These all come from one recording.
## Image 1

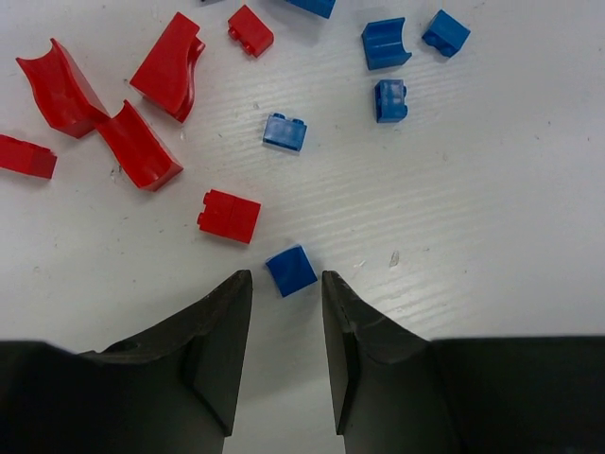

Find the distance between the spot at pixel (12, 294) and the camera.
14.6 centimeters.
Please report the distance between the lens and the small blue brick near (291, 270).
It's about 15.2 centimeters away.
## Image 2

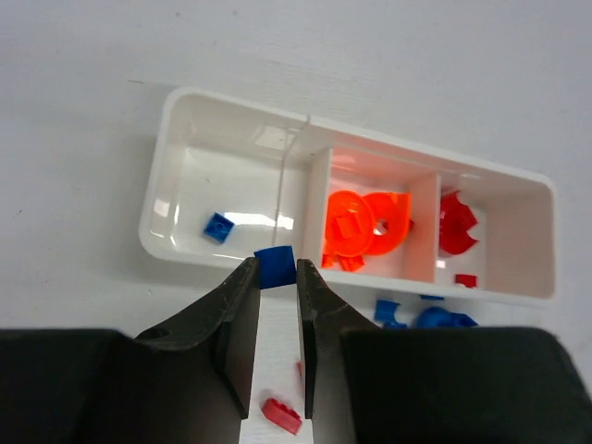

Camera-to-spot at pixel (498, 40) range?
Depth: 36.8 centimeters.
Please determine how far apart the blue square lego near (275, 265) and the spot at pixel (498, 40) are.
They're about 37.0 centimeters apart.
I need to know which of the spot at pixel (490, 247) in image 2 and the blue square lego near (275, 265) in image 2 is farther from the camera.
I think the spot at pixel (490, 247) in image 2.
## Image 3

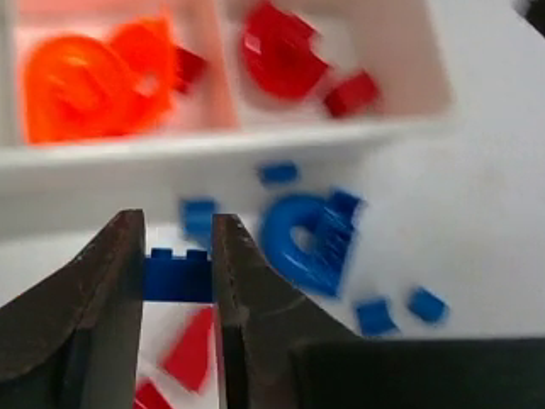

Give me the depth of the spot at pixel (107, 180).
It's roughly 26.3 centimeters from the lens.
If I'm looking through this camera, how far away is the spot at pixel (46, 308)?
Roughly 9.0 centimeters.
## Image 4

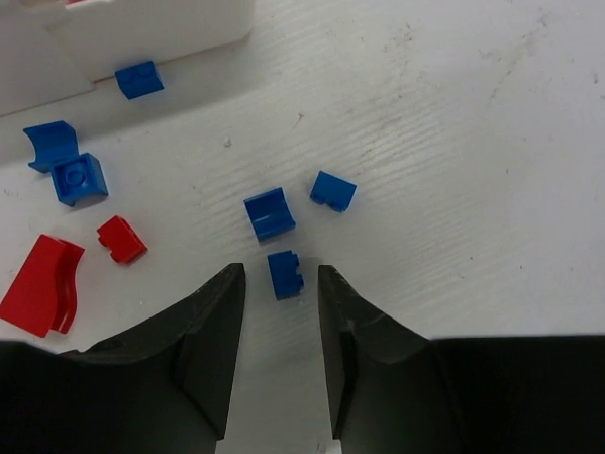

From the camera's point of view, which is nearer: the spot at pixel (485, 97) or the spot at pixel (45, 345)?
The spot at pixel (45, 345) is nearer.
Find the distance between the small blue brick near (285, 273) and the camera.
Maybe 15.1 centimeters.
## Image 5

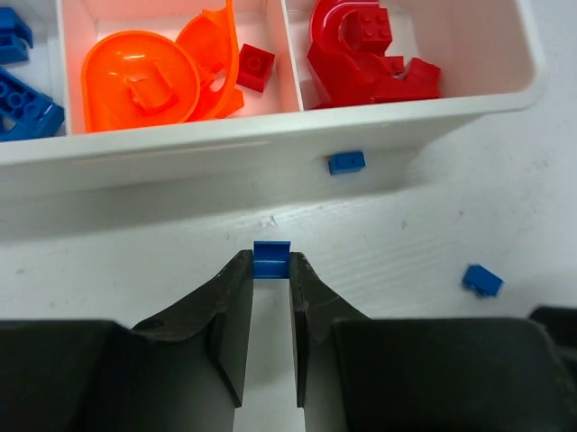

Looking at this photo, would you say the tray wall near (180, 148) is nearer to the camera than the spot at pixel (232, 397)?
No.
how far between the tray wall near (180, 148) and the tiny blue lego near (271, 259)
Close to 5.8 centimeters.
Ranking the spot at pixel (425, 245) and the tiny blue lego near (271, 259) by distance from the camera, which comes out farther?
The spot at pixel (425, 245) is the farther one.
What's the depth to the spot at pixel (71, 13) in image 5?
14.1 centimeters or so.
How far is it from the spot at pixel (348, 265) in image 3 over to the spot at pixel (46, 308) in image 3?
23.0 centimeters
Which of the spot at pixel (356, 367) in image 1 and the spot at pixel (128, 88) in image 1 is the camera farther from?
I think the spot at pixel (128, 88) in image 1.
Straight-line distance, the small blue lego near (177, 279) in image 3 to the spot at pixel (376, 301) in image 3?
About 18.0 centimeters apart.
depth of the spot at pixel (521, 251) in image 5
Looks like 18.8 centimeters.
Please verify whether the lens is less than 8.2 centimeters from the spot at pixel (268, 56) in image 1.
No.
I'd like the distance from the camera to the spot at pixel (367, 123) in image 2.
Looks like 30.7 centimeters.
